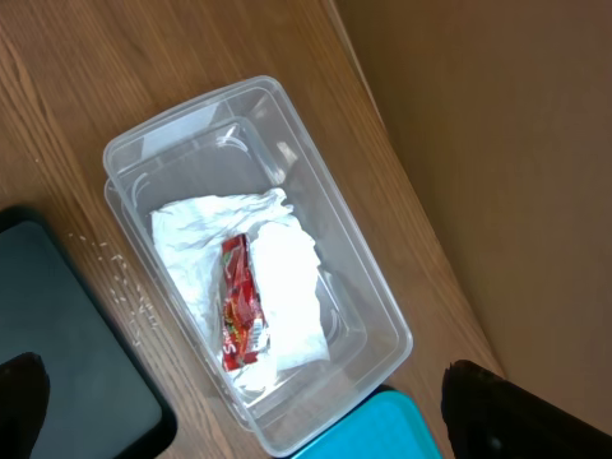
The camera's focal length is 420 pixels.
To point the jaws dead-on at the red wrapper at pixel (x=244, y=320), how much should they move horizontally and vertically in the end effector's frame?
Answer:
0.4 centimetres to the left / 19.0 centimetres down
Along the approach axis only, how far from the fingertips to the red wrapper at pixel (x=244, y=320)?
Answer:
approximately 26.1 centimetres
